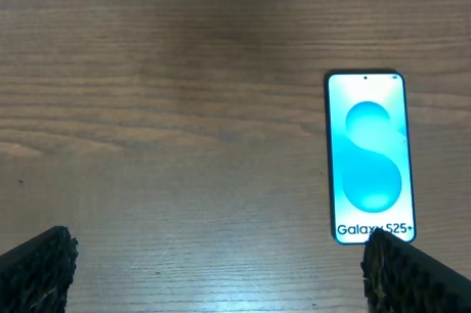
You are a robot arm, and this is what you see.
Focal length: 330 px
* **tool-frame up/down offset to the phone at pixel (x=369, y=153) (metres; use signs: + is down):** 0.082
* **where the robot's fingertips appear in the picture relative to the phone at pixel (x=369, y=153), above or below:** below
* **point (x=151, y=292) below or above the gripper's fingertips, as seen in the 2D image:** below
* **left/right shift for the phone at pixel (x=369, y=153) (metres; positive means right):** 0.135
